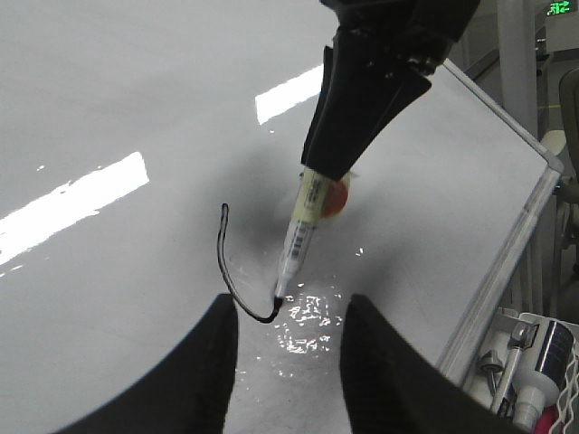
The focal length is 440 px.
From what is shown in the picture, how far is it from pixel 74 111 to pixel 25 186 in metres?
0.063

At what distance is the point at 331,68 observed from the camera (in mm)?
253

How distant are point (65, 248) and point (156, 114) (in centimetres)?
11.9

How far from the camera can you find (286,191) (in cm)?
33.1

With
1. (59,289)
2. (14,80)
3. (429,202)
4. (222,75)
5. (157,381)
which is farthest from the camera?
(429,202)

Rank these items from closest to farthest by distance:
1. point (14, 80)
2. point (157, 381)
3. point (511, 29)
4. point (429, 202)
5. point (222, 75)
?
point (157, 381), point (14, 80), point (222, 75), point (429, 202), point (511, 29)

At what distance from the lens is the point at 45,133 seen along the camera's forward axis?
26.7cm

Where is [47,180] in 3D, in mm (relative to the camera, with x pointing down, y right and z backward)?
(-10, -136, -252)

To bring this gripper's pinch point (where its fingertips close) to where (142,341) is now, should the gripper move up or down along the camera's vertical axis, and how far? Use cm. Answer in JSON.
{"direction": "down", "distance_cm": 3.8}

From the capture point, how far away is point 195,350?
0.272 ft

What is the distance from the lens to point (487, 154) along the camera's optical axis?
502 mm

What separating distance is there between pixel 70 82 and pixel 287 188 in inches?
6.37

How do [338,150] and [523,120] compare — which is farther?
[523,120]

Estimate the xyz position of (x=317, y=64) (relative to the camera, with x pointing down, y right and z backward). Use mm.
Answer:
(-132, 26, -438)

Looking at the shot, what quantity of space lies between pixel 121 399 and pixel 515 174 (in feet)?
1.715

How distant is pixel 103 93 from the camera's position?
0.992ft

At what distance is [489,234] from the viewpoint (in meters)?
0.421

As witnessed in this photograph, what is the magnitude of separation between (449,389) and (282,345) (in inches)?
7.67

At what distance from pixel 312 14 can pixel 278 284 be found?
1.079ft

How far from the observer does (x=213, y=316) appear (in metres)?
0.096

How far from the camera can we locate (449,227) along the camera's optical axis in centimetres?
39.9

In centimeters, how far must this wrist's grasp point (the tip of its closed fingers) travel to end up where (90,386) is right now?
13.6

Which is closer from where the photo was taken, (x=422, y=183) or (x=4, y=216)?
(x=4, y=216)

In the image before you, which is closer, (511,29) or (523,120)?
(511,29)

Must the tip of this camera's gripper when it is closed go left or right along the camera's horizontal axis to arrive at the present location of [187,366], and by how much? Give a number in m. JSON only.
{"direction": "left", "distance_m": 0.017}

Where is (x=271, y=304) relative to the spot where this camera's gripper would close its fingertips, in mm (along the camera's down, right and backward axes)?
(31, -11, -155)

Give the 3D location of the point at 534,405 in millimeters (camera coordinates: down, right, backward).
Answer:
(188, 222, -408)
